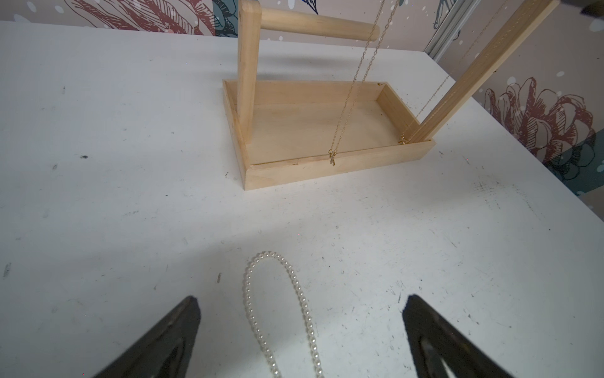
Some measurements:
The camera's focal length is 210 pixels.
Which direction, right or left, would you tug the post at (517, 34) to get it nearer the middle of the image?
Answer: left
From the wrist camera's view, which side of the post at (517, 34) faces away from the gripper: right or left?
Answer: right
